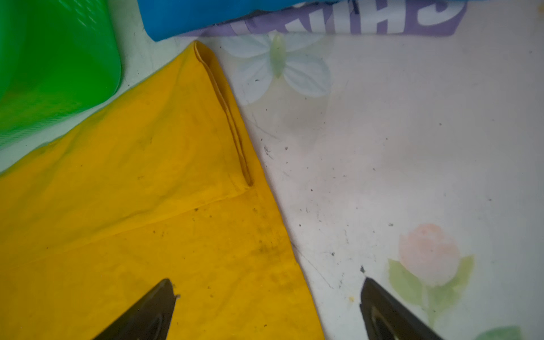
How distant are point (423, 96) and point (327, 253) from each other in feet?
0.441

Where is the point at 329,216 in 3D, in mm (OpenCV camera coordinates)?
(53, 29, 161)

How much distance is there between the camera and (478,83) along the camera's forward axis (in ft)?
0.433

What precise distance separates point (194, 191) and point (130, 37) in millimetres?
157

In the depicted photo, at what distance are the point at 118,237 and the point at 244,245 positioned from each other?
146 millimetres

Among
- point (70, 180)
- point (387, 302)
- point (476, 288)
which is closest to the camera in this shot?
point (387, 302)

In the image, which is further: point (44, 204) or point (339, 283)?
point (44, 204)

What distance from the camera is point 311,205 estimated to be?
163 mm

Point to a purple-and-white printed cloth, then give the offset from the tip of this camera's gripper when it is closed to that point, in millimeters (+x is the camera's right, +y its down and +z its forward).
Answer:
(353, 20), offset (62, -156, 41)

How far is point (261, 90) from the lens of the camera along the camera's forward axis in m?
0.165

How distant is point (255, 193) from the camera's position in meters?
0.168

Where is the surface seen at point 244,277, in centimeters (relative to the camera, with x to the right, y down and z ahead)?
(-2.1, 8.6, 18.0)

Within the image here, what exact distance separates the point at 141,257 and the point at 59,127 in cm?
17.2

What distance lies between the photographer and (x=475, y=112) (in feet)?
0.438

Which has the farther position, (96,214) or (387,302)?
(96,214)

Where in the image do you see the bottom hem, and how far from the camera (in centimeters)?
[232,126], 16.8 centimeters

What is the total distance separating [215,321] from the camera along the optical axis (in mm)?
193

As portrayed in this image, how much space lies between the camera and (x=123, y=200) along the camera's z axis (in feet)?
0.657

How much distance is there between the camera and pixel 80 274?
0.740 ft
